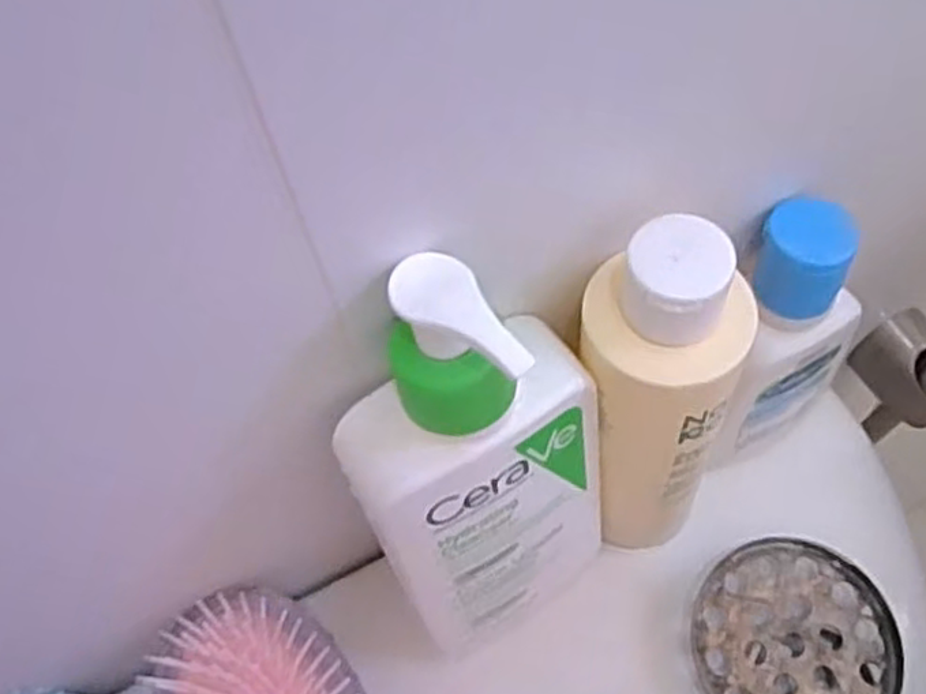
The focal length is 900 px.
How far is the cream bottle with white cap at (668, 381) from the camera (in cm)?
27.8
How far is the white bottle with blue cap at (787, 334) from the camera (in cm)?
31.5
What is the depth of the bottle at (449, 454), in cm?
26.9
